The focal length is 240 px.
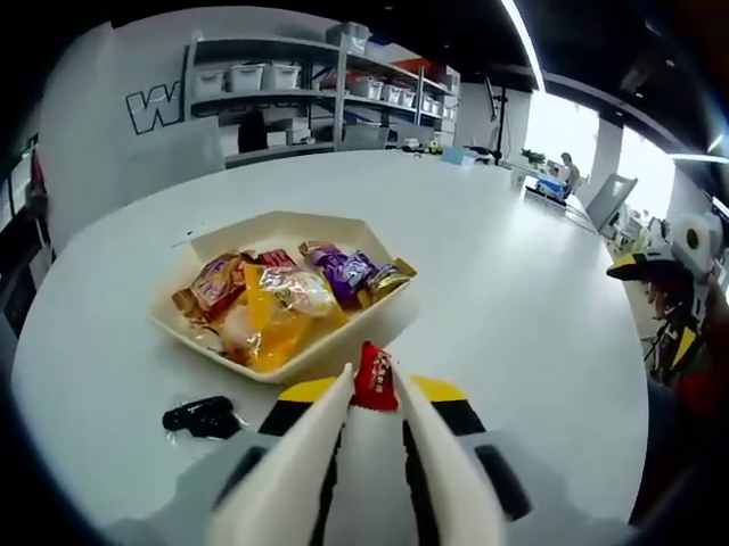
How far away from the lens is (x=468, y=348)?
0.160m

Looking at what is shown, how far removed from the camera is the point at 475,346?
162 millimetres

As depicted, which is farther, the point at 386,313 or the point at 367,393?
the point at 386,313

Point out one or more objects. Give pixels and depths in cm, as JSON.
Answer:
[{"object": "red candy", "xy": [374, 377], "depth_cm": 12.6}, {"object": "snack-filled tray", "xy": [222, 238], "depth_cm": 22.1}, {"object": "white desk", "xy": [513, 273], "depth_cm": 25.0}]

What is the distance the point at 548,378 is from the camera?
132 mm

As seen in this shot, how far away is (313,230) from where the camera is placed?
10.21 inches

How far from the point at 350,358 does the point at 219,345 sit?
0.271 ft

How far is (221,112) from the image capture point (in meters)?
1.661

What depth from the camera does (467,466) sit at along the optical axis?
0.137 feet

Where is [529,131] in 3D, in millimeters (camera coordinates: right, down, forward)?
(3478, -3095, 3684)

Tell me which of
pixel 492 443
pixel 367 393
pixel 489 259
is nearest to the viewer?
pixel 492 443

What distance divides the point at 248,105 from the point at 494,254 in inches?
106.42

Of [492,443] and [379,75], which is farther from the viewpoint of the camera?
[379,75]

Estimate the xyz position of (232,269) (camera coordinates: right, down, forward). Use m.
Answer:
(-0.109, -0.004, 0.171)

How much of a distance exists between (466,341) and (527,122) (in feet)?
19.281

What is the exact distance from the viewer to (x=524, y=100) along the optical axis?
3418 millimetres

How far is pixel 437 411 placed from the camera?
70 millimetres

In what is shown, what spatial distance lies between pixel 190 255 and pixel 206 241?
0.023m
